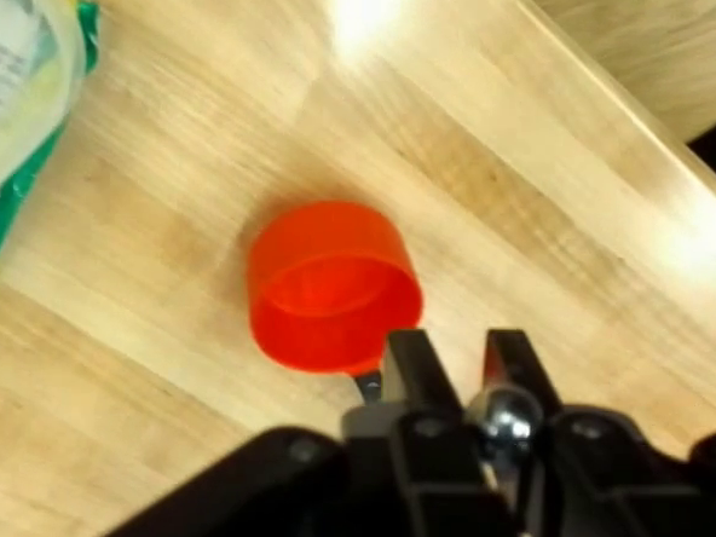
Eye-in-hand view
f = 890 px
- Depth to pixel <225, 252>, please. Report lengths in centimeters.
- 40.1 centimetres.
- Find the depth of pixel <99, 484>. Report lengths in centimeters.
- 46.0 centimetres.
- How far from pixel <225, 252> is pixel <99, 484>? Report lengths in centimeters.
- 15.6 centimetres.
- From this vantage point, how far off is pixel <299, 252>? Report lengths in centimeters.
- 36.6 centimetres.
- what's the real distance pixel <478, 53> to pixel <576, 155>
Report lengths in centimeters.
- 6.7 centimetres.
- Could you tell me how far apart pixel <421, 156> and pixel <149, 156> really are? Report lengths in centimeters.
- 11.7 centimetres.
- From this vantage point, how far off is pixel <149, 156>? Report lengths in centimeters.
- 37.4 centimetres.
